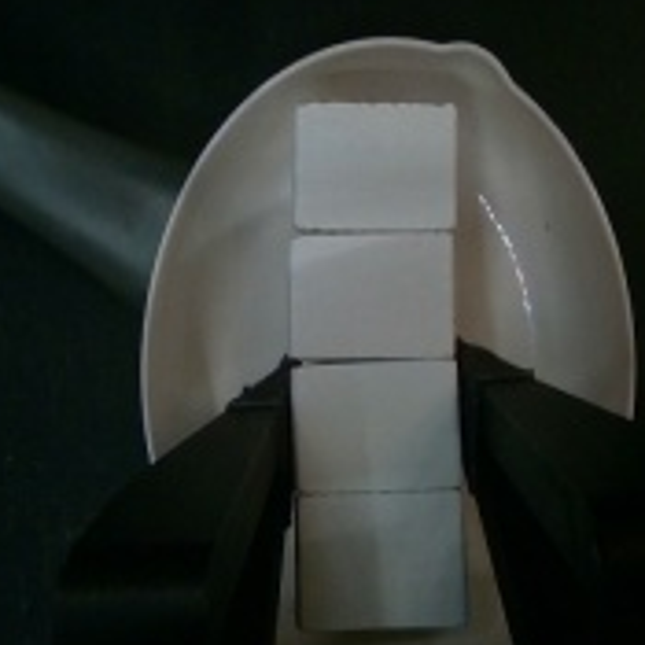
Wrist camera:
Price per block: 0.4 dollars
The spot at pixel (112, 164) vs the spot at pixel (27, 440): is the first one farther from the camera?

no

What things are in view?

Four white blocks, a white bowl, black gripper fingers, a dark surface

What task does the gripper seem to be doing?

Holding white blocks over a bowl

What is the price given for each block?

0.4 dollars

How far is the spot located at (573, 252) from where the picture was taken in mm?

147 mm

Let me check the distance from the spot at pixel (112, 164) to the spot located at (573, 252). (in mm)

122 mm

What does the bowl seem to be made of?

It looks like glossy ceramic or hard plastic.

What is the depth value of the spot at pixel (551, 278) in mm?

154 mm

